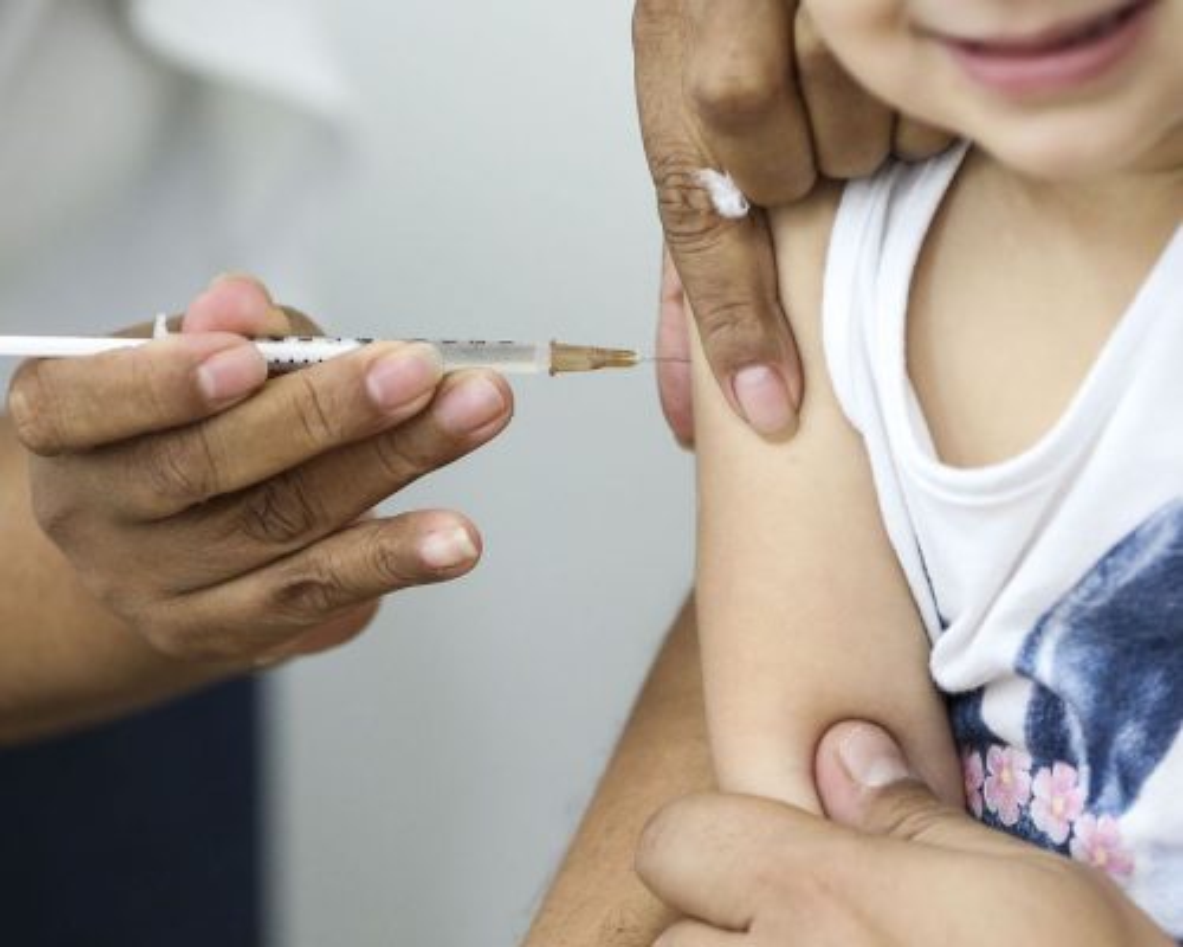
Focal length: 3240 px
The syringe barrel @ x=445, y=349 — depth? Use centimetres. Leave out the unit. 73.8
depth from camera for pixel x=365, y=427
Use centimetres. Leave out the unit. 70.4
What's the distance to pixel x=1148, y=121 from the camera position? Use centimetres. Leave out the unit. 59.5
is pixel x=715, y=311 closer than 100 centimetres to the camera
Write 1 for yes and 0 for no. 1
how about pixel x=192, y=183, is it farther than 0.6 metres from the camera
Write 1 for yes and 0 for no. 1
